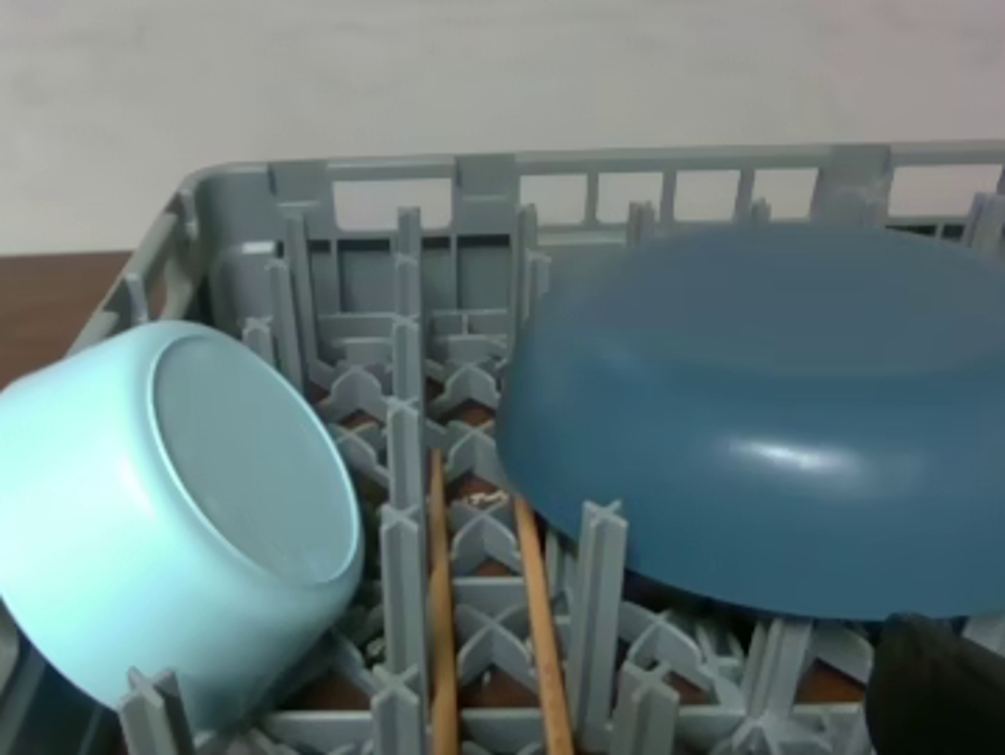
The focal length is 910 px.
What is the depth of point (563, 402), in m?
0.276
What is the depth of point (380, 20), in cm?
55.6
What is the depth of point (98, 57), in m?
0.564
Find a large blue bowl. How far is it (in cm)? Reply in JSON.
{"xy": [842, 402], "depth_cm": 23.6}
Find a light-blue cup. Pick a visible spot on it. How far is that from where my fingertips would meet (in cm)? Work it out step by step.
Where the fingertips would meet: pixel (406, 697), depth ~ 9.5 cm
Light-blue cup: pixel (168, 522), depth ~ 21.6 cm
Forward = object depth - fingertip depth = 21.6 - 9.5 = 12.1 cm
Right of the fingertips ~ -5.7 cm
Down from the fingertips ~ 0.3 cm
Total distance = sqrt(forward**2 + right**2 + down**2) = sqrt(12.1**2 + (-5.7)**2 + 0.3**2) = 13.4 cm
